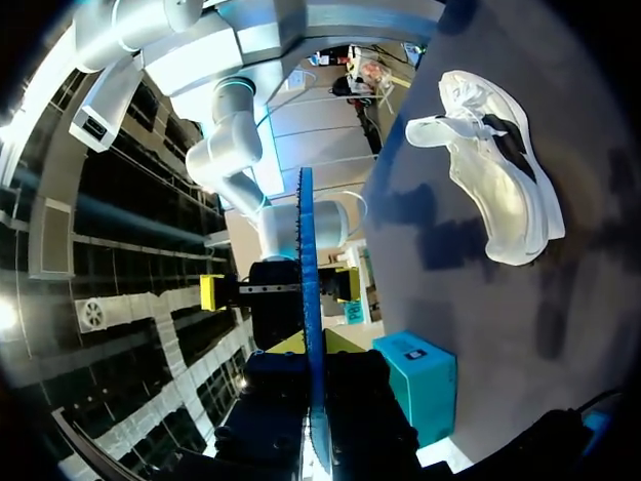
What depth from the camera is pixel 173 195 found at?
4.587 meters

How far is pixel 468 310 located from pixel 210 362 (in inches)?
246.30

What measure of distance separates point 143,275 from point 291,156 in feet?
12.778

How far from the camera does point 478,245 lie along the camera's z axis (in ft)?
1.048

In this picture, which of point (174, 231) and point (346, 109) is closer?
point (346, 109)

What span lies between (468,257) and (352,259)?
1.524m

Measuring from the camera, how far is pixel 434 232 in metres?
0.469

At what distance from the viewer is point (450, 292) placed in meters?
0.430

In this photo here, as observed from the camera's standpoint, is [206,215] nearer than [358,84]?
No

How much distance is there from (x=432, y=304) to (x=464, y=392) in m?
0.270

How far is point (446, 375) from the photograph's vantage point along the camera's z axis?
15.50 inches

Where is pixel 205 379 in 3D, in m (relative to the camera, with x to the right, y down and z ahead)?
(-3.018, 3.641, 4.234)

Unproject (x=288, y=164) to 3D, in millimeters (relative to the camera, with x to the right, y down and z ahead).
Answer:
(-353, -851, 2310)

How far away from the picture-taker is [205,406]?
3826mm

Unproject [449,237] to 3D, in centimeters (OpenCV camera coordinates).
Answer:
(28.0, -0.9, 41.1)

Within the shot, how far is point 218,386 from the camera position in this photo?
4688 mm

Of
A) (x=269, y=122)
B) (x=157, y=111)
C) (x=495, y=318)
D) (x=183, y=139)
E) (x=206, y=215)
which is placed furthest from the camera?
(x=206, y=215)

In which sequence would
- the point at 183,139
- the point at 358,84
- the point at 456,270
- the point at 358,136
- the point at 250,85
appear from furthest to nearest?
the point at 183,139
the point at 358,136
the point at 358,84
the point at 250,85
the point at 456,270

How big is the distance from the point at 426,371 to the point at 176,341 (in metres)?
5.287

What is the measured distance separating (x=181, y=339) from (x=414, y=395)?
5352 millimetres

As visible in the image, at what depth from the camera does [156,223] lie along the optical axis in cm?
388.7

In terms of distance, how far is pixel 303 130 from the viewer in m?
2.368

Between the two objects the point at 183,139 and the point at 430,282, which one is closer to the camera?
the point at 430,282
